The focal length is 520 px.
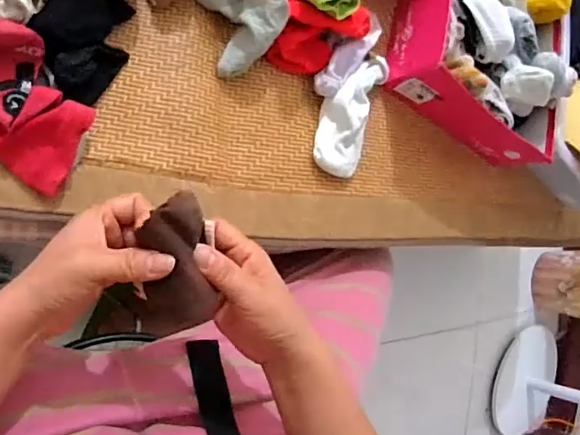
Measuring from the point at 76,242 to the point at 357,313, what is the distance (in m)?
0.37

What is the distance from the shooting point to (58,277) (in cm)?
32.2

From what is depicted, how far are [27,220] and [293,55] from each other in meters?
0.32

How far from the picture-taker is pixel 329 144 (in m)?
0.57

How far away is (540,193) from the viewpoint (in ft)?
2.65

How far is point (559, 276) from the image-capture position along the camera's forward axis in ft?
4.84

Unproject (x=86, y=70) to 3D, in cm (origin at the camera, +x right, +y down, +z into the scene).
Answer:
(-17.5, -13.0, 42.1)

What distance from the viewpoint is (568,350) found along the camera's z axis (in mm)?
1581

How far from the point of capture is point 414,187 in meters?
0.65

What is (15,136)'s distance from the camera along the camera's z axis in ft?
1.27

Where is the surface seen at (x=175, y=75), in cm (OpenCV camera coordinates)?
(-11.0, -14.0, 49.3)

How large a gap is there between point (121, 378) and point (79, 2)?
34.5 centimetres

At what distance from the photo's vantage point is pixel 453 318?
1366 millimetres

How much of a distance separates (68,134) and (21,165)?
49 mm

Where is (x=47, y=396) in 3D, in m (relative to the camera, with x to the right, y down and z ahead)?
(-0.199, 0.154, 0.389)

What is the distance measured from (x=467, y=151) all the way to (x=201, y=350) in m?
0.46

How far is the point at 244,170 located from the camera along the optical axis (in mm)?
529
